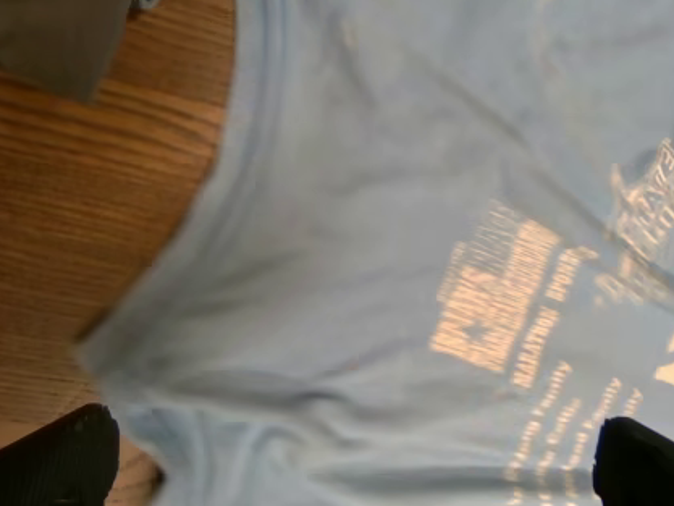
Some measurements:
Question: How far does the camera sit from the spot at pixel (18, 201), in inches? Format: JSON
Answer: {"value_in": 8.8}

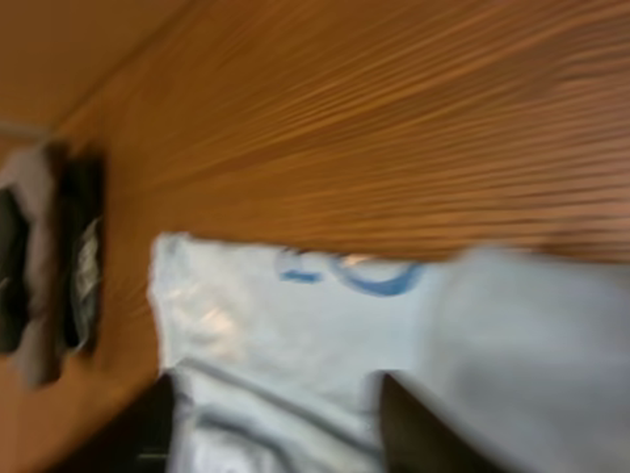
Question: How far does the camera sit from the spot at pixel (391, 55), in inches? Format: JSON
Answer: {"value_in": 8.8}

